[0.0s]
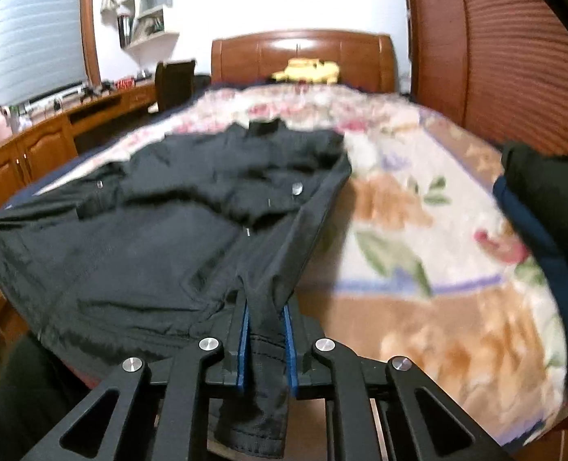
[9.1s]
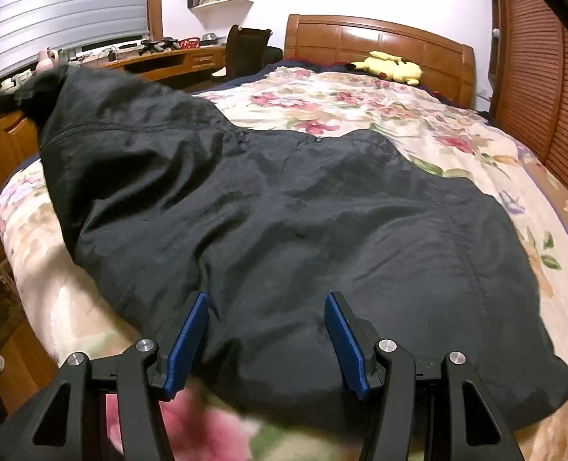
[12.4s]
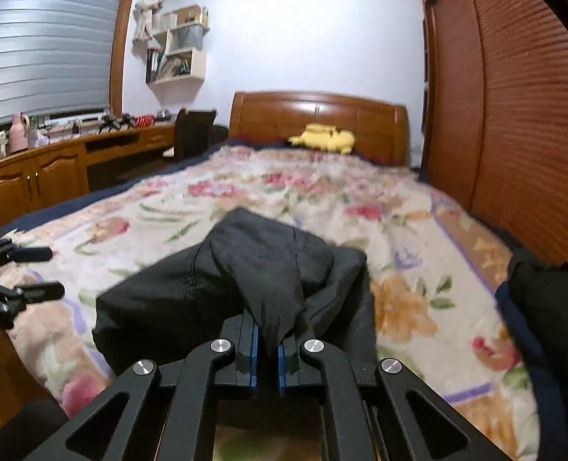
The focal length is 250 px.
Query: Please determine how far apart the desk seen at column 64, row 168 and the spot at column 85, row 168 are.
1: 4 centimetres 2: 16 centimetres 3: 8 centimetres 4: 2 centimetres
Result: 2: 16 centimetres
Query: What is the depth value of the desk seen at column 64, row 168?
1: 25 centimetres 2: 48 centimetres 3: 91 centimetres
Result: 3: 91 centimetres
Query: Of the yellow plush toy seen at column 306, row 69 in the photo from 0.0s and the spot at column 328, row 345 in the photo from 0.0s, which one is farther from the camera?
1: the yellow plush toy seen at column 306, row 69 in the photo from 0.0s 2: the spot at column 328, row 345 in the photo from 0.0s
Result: 1: the yellow plush toy seen at column 306, row 69 in the photo from 0.0s
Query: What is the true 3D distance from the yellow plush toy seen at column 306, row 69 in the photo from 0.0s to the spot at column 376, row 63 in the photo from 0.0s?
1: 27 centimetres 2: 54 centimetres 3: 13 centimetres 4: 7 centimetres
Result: 2: 54 centimetres
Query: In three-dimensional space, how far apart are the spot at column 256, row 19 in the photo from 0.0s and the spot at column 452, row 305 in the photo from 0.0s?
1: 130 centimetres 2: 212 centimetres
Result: 2: 212 centimetres
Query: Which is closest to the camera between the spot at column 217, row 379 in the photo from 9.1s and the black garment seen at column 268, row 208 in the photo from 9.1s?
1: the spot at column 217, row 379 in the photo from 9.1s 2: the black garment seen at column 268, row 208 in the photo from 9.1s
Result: 1: the spot at column 217, row 379 in the photo from 9.1s
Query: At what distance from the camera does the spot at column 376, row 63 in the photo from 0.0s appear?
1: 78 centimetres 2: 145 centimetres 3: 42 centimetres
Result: 2: 145 centimetres
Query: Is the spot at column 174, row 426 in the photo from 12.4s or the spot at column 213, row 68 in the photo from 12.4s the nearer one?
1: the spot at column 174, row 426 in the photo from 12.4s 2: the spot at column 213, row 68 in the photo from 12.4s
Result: 1: the spot at column 174, row 426 in the photo from 12.4s
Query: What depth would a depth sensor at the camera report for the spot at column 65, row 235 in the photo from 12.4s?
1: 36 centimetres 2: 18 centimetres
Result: 1: 36 centimetres
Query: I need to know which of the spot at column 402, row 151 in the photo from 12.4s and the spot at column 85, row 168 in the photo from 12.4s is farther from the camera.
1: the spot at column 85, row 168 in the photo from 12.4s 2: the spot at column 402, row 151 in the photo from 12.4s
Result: 2: the spot at column 402, row 151 in the photo from 12.4s
